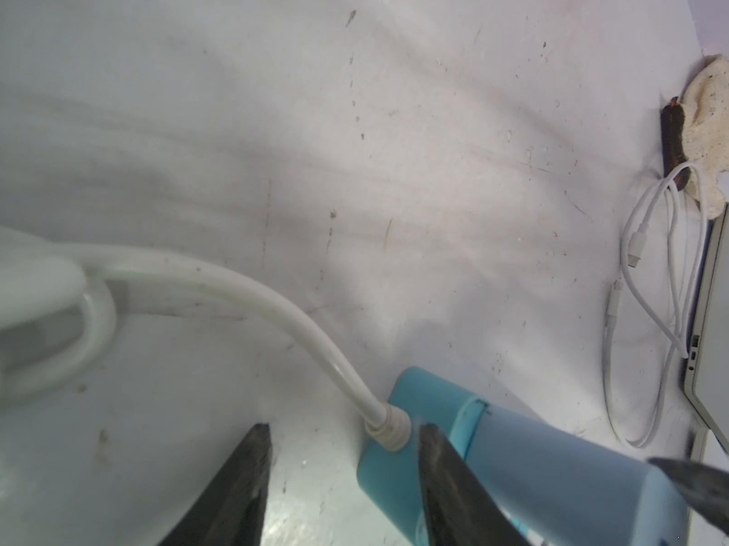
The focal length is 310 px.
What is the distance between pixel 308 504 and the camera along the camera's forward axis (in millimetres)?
107

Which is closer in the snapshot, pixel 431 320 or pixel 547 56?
pixel 431 320

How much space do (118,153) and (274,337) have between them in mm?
63

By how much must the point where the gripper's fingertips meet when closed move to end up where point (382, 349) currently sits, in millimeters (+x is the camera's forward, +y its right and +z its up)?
(26, 11, 21)

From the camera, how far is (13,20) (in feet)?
0.21

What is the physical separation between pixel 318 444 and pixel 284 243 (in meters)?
0.07

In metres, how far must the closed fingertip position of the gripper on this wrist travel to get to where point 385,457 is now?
0.02

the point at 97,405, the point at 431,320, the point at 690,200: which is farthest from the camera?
the point at 690,200

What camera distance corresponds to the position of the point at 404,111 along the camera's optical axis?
0.404 feet

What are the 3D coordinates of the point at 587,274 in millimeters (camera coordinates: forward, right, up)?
(213, 149, -1)

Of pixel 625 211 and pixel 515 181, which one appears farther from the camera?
pixel 625 211

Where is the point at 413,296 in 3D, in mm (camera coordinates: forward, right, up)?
(129, 20, -9)

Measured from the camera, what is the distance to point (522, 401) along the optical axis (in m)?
0.18

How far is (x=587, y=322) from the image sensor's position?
215 mm

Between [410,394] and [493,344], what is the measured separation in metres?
0.07

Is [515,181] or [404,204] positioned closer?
[404,204]

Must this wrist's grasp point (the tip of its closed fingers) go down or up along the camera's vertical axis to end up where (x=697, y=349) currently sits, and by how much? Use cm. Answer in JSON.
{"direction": "down", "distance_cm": 2.4}

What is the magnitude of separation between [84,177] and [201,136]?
2.9 centimetres

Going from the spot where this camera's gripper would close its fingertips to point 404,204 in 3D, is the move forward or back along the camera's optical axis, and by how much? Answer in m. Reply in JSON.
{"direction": "forward", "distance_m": 0.029}

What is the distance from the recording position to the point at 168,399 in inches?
3.25

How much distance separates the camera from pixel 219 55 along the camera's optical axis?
3.40 inches

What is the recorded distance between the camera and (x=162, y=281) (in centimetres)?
7.9

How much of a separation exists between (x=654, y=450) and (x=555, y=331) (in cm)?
21.2

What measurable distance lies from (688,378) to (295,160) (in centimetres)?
43.3

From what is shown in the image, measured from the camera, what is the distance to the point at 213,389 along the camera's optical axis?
0.09m

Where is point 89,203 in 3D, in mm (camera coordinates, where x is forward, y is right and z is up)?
(72, -68, 16)

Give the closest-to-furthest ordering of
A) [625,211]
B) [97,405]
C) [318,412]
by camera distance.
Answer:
[97,405] → [318,412] → [625,211]
